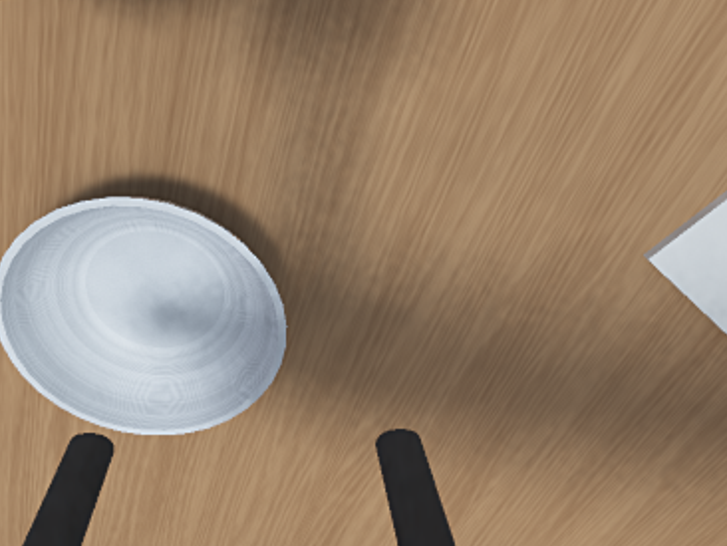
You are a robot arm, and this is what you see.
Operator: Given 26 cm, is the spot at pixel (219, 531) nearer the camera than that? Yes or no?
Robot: no
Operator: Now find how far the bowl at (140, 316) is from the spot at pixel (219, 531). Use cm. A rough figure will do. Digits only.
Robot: 16
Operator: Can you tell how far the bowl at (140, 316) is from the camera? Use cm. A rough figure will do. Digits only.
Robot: 24
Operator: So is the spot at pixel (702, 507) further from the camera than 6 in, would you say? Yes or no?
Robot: yes
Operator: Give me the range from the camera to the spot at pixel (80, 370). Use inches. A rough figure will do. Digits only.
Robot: 9
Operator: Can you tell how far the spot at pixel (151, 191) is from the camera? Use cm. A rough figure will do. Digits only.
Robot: 21
